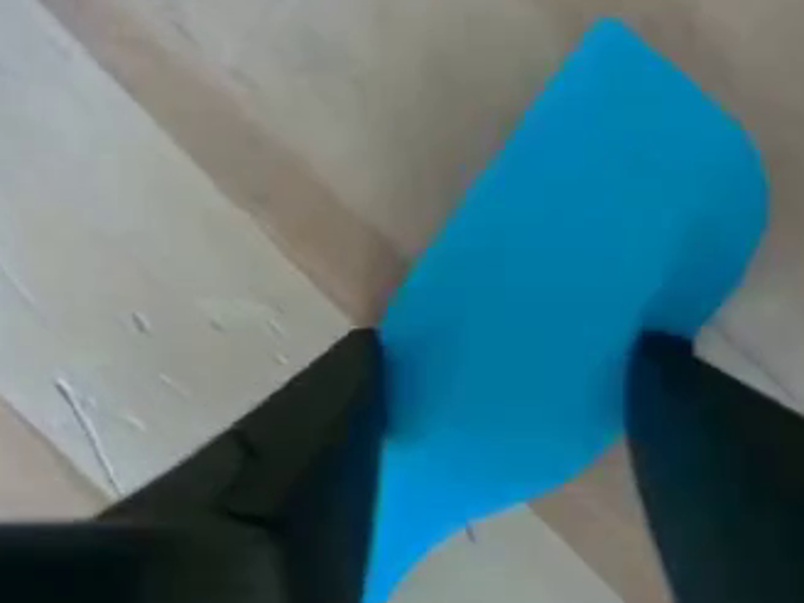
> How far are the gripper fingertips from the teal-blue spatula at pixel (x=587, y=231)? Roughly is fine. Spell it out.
Two centimetres
